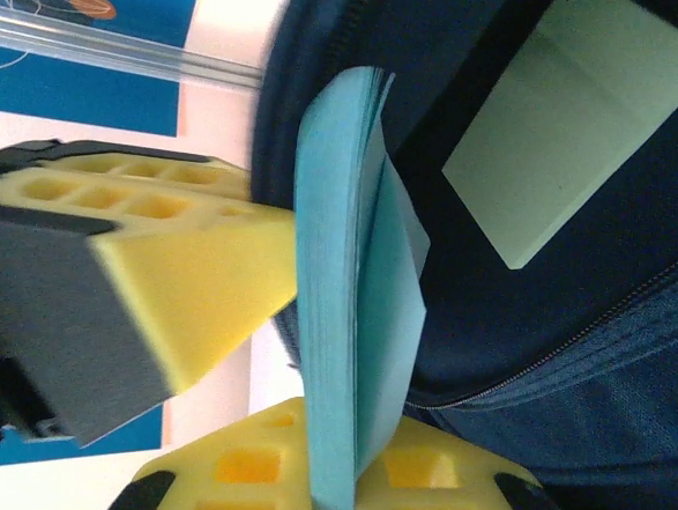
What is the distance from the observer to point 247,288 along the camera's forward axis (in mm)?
89

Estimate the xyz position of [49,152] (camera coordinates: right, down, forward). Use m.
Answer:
(-0.071, -0.025, 0.109)

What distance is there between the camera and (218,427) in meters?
0.768

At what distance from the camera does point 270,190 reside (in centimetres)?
9.2

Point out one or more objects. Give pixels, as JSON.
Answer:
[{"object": "pale flat card", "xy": [560, 133]}]

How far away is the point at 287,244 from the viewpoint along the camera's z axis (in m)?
0.092

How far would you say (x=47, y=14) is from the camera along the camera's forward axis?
661mm

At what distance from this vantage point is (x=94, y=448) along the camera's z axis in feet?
2.244

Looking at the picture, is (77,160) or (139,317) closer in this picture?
(139,317)

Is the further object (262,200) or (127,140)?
(127,140)

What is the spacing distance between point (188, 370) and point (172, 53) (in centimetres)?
79.7

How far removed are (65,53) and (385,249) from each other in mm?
825

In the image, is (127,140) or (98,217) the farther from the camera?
(127,140)

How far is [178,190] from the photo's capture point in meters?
0.095

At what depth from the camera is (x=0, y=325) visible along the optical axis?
0.084 meters

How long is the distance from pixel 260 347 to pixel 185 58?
1.641 feet

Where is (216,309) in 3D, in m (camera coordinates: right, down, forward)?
(-0.023, 0.010, 0.086)
